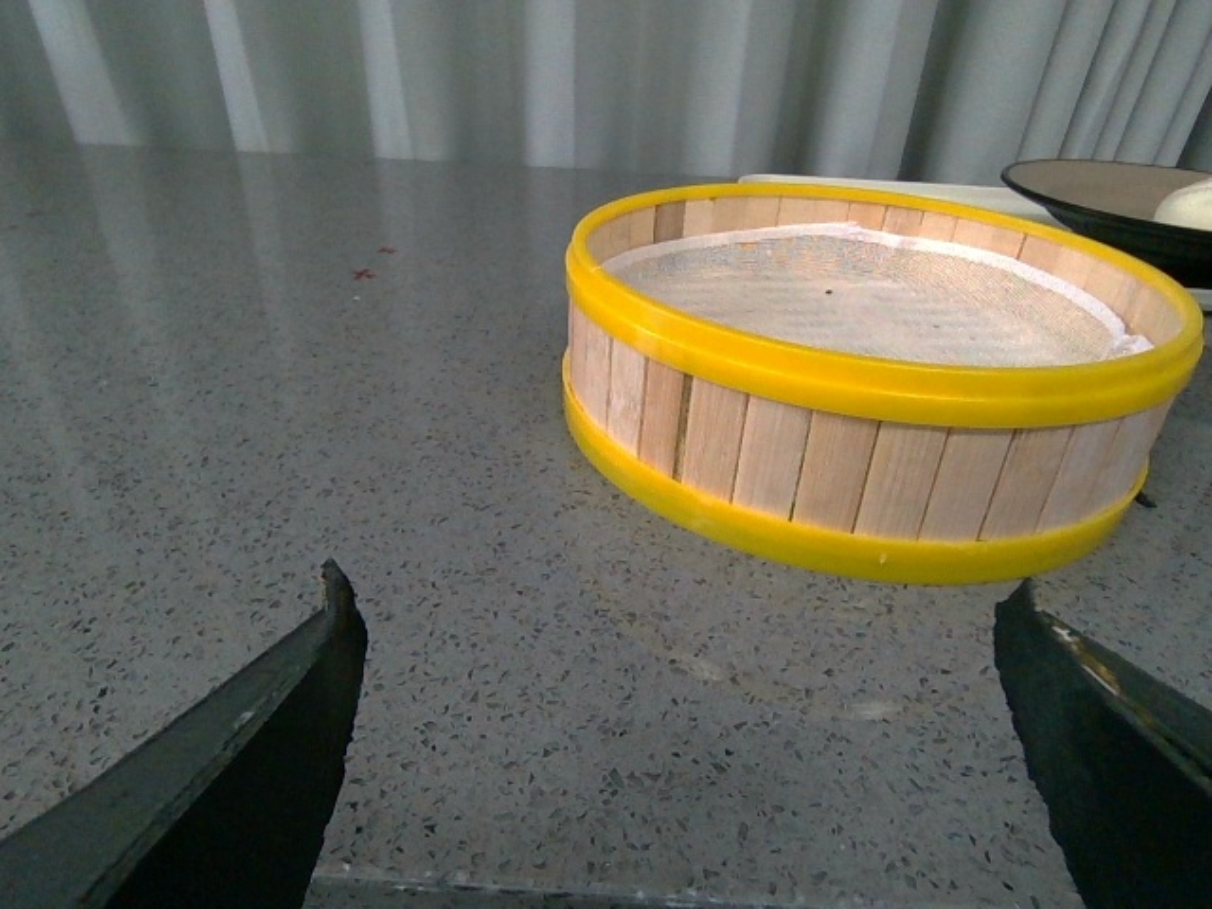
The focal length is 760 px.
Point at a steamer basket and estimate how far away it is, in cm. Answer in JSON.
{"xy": [819, 459], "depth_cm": 20.6}
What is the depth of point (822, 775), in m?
0.164
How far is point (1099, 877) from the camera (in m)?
0.082
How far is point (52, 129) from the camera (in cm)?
72.7
